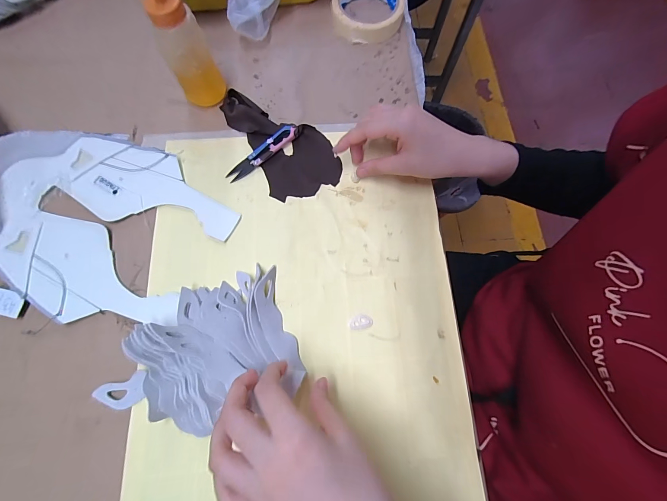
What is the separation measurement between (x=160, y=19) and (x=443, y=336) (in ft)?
1.332

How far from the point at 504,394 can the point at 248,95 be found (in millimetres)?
462

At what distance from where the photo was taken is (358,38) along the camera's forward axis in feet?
1.325

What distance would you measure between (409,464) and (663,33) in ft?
7.265

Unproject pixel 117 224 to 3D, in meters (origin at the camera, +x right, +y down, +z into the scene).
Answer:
(-0.237, -0.028, 0.329)

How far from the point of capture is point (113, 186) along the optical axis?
341mm

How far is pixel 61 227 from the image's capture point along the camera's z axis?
32.7 centimetres

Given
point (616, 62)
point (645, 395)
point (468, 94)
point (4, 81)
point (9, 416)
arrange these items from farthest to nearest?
1. point (616, 62)
2. point (468, 94)
3. point (4, 81)
4. point (9, 416)
5. point (645, 395)

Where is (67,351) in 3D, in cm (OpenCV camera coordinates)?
(-26.0, 9.8, 29.2)

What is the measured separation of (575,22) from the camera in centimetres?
160.0

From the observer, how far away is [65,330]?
29.6cm

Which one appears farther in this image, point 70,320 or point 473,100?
point 473,100

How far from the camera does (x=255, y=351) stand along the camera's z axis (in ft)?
0.900

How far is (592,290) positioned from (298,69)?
1.323 feet

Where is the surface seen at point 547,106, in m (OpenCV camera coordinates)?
(0.939, -0.630, 1.312)

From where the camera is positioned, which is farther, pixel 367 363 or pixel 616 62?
pixel 616 62

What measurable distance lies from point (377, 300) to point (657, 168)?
0.238 m

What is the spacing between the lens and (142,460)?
26.7 cm

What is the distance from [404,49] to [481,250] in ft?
2.844

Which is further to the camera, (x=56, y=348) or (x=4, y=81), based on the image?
(x=4, y=81)

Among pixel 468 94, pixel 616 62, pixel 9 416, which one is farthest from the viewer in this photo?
pixel 616 62

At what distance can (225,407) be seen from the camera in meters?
0.207

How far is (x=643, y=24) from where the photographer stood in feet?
4.689
